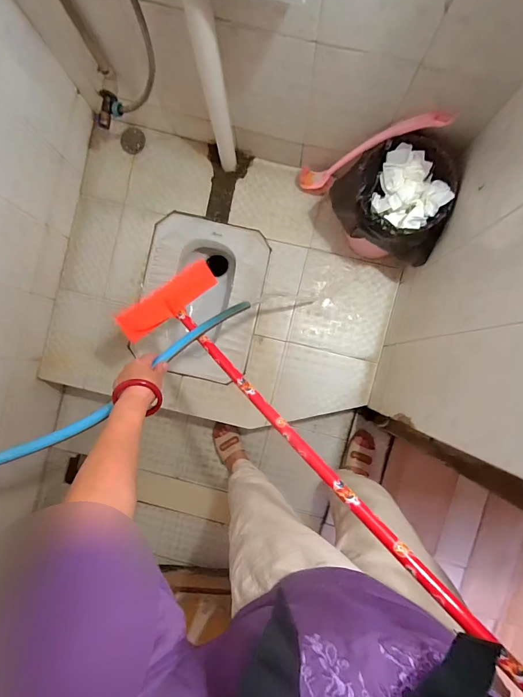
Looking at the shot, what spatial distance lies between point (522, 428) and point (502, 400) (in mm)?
60

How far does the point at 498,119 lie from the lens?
716 mm

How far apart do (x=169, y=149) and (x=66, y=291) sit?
1.770 ft

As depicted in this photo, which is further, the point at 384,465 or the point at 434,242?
the point at 384,465

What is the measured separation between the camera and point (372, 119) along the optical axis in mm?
848

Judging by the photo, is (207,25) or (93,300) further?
(93,300)

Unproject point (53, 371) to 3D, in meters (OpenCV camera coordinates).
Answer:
(-0.669, 0.080, 1.085)

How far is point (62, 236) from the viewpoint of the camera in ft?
3.462

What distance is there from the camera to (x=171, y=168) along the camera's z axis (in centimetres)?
110.3

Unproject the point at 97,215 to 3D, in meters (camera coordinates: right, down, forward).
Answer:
(-0.508, -0.402, 1.089)

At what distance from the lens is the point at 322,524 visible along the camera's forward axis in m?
1.186

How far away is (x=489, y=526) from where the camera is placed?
3.739ft

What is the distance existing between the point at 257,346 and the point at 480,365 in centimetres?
65.6

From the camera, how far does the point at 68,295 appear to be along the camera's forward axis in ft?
3.528

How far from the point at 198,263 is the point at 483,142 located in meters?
0.654

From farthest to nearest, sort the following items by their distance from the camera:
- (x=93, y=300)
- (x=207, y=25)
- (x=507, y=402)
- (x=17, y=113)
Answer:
(x=93, y=300), (x=17, y=113), (x=207, y=25), (x=507, y=402)

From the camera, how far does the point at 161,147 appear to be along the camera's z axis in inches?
43.38

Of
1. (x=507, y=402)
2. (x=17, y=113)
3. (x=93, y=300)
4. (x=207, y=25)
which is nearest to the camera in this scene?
(x=507, y=402)

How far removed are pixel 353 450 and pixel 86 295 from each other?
1.005m

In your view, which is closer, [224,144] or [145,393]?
[145,393]

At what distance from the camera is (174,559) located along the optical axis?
1.172 meters

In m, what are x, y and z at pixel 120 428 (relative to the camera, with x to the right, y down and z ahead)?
(-0.194, 0.112, 0.457)

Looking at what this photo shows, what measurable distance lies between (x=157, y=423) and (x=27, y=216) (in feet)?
2.425
